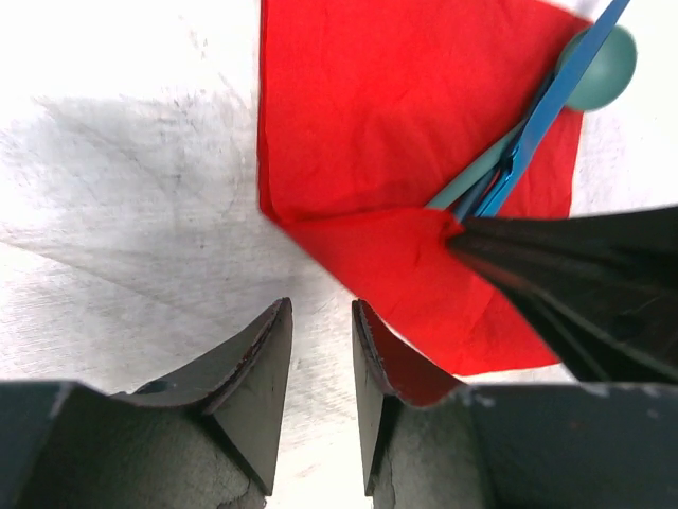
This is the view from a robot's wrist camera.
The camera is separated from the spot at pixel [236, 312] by 168mm.
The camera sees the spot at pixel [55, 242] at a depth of 130mm.
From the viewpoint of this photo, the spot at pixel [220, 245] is 157mm away.
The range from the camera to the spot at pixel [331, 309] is 192mm.
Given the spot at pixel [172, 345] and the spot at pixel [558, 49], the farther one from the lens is the spot at pixel [558, 49].
